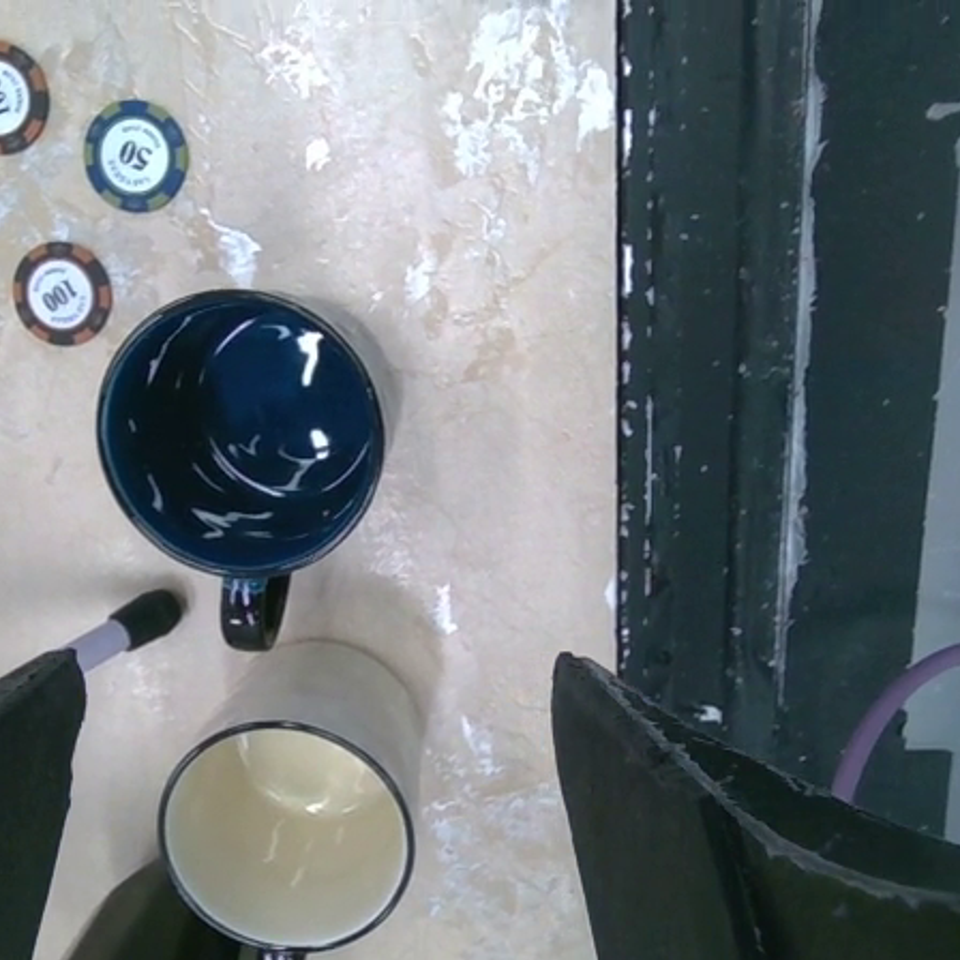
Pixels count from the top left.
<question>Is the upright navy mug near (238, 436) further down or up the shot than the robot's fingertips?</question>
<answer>up</answer>
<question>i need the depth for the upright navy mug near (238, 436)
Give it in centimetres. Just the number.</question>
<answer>36.2</answer>
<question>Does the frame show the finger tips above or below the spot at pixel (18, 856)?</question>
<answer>above</answer>
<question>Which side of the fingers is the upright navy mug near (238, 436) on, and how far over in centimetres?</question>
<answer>4.1 to the left</answer>
